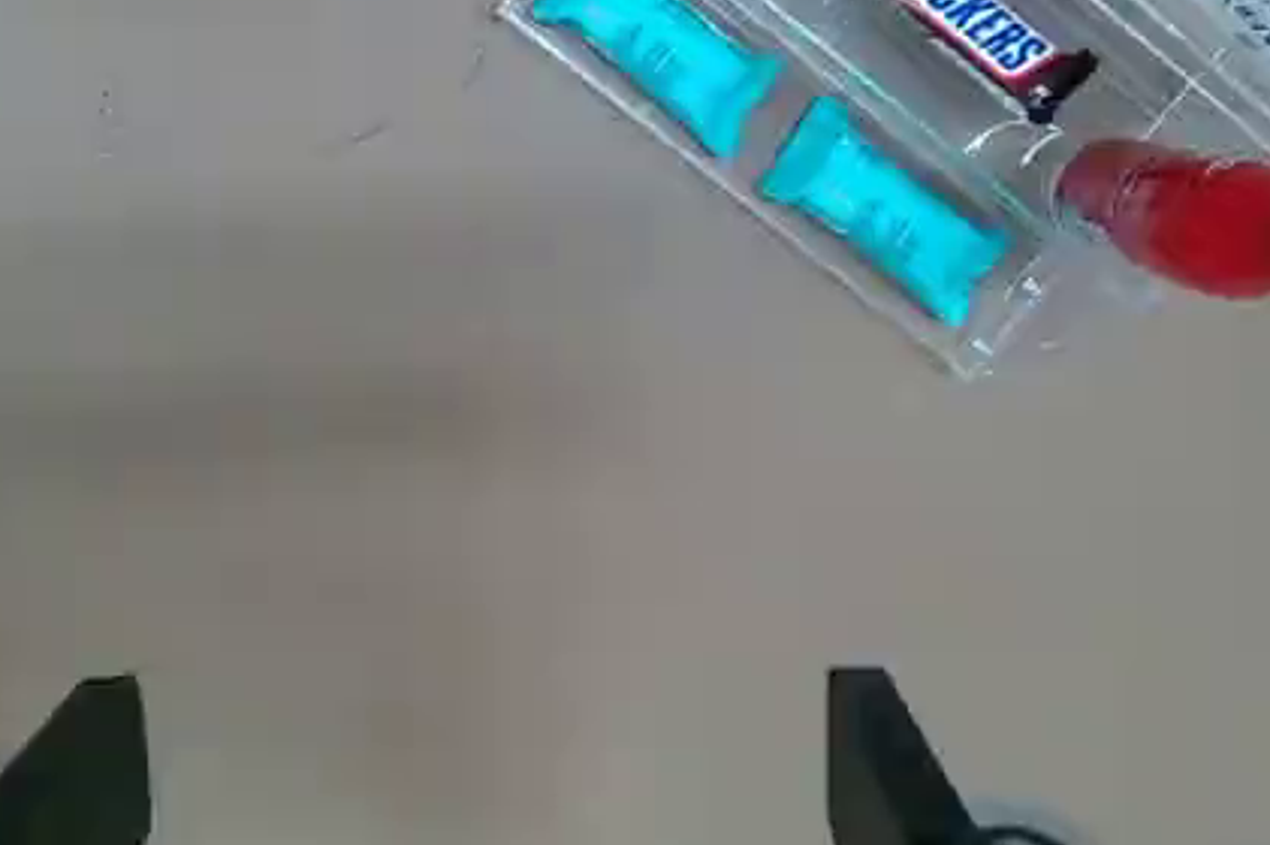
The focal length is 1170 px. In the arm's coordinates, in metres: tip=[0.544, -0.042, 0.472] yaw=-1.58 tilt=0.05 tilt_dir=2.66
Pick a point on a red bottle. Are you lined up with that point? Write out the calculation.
Red bottle: at (1226, 227)
Going straight down, the gripper lands at: (570, 230)
Error right in the image ≈ 0.234 m
Error up in the image ≈ 0.026 m
Image right, in the arm's axes = (cos(yaw), sin(yaw)) = (cos(-1.58), sin(-1.58)) = (-0.009, -1.000)
Image up, in the arm's axes = (-sin(yaw), cos(yaw)) = (1.000, -0.009)
Move = error right * image right + error up * image up = 0.234 * (-0.009, -1.000) + 0.026 * (1.000, -0.009) = (0.024, -0.234) m
New position = tip + move = (0.544, -0.042) + (0.024, -0.234) = (0.568, -0.276) m
Length of the move = sqrt(0.024^2 + (-0.234)^2) = 0.235 m
Lined up (within 0.02 m)? 0.235 >= 0.02, so no
